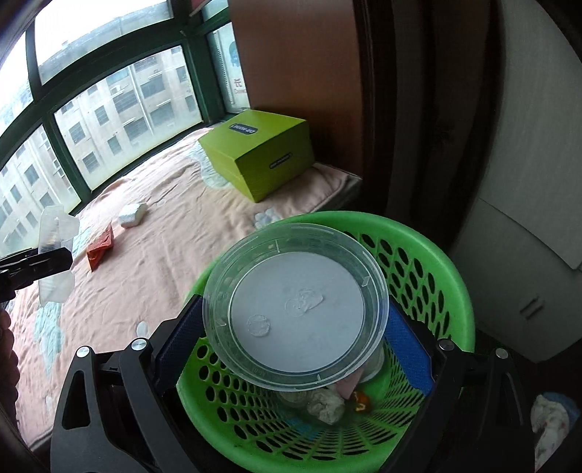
* **distance camera to the point at 317,270:** 13 centimetres
* **closer one (the point at 422,105, the point at 355,388):** The point at 355,388
* **range the point at 355,388 to the point at 384,169:** 38 centimetres
* **farther object (the point at 391,93 | the point at 176,315):** The point at 391,93
